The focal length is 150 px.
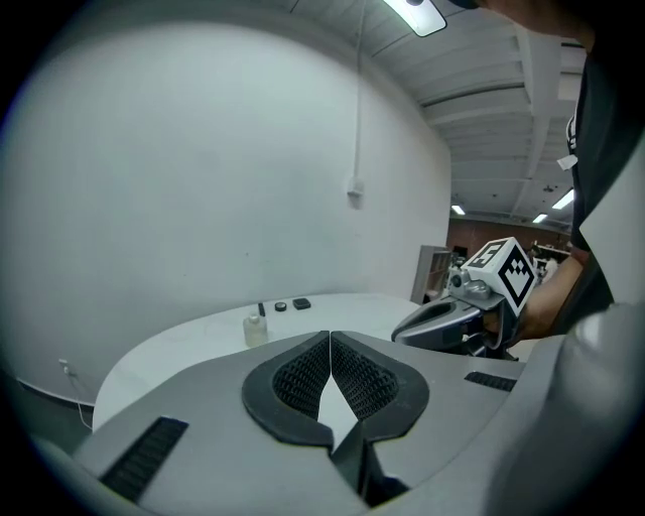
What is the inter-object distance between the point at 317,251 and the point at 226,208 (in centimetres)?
44.8

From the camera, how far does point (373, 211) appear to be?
35.87 inches

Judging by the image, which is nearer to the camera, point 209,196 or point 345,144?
point 209,196

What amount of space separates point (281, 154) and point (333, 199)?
0.319m

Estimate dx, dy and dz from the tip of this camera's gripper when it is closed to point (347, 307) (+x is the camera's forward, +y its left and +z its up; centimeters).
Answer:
(56.9, -9.8, -17.9)

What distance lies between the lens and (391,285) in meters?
1.209

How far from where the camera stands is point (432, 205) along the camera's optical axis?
56.12 inches

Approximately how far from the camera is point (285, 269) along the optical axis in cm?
67.7

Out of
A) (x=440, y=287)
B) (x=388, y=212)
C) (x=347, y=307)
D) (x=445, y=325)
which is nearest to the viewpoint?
(x=445, y=325)

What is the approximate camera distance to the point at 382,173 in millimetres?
895

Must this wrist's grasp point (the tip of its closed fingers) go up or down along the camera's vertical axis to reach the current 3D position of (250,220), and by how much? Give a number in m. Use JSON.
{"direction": "up", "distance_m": 0.200}

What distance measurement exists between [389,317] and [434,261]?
1237mm

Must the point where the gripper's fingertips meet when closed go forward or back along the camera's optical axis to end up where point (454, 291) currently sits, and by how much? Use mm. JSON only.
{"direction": "forward", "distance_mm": 68}

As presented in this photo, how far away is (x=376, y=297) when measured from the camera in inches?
31.94

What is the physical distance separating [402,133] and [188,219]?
149.8 cm

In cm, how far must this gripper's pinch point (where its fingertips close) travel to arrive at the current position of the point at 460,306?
16.5

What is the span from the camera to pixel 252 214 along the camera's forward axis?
553mm

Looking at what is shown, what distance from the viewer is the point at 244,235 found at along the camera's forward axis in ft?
1.810

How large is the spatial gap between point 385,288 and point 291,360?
1.228m

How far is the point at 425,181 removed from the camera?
4.120ft

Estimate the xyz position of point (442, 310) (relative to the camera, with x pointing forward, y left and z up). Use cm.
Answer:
(17.3, -16.4, -7.4)

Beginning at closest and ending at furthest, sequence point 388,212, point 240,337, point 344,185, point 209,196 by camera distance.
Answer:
point 240,337
point 209,196
point 344,185
point 388,212

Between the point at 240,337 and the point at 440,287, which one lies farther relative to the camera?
the point at 440,287

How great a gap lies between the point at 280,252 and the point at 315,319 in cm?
32.0

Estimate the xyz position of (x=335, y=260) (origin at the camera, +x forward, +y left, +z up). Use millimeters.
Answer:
(821, -58, -16)

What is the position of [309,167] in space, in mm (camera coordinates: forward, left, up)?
(637, 66, 413)

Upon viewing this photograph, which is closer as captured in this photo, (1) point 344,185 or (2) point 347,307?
(2) point 347,307
